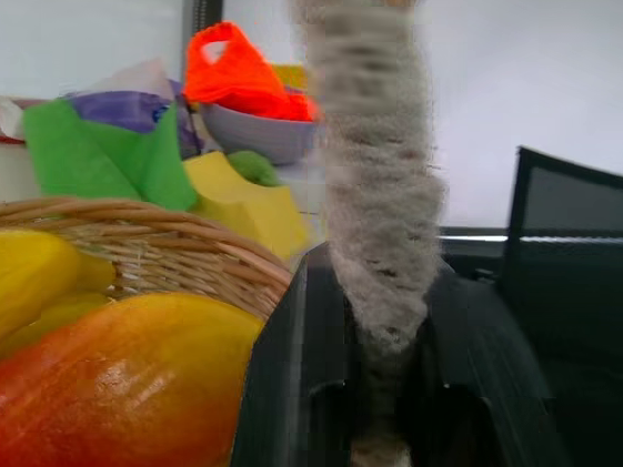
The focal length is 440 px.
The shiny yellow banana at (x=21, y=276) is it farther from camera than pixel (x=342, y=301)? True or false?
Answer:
true
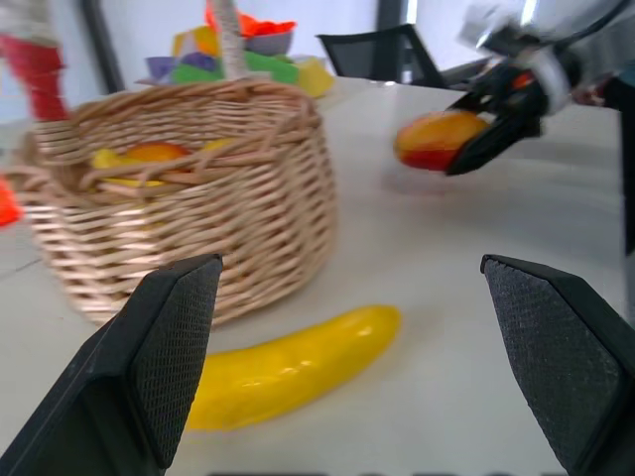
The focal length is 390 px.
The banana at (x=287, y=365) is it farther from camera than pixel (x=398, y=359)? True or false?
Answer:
false
